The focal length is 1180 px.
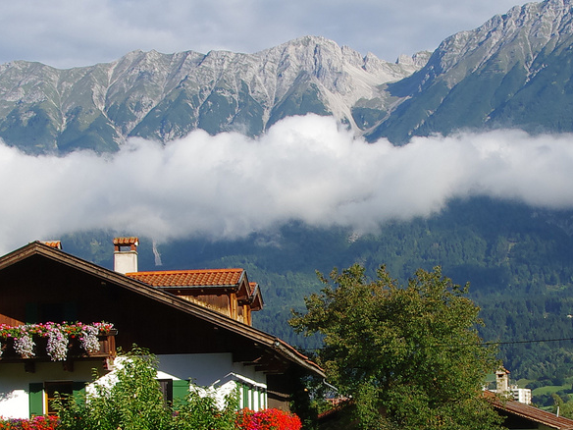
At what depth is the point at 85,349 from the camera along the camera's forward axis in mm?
35399

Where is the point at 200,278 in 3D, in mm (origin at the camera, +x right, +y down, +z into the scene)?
(-3125, 2401, 44324)

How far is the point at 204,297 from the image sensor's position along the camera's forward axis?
1737 inches

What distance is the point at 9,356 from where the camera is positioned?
36.2 m

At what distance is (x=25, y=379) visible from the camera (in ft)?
123

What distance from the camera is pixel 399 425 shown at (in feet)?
187

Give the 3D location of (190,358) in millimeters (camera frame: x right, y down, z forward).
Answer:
(-2916, 4484, 36755)

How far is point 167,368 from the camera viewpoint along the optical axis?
36.7 m

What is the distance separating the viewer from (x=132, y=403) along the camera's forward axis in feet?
93.4

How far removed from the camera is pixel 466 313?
58.6 metres

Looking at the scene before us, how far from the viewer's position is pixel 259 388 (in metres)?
40.8

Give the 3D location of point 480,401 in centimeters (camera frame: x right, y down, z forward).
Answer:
(996, 955, 5937)
